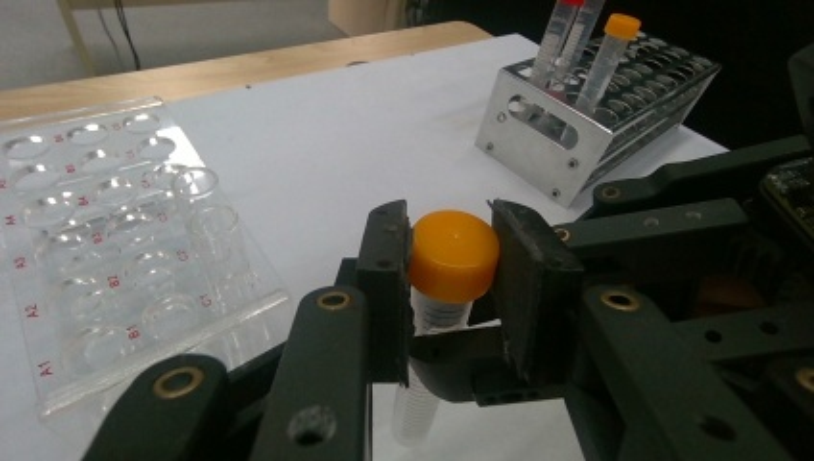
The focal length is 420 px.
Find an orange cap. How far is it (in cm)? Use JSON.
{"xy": [455, 248], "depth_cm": 9.2}
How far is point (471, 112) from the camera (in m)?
0.42
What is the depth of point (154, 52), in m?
1.72
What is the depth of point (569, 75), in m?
0.34
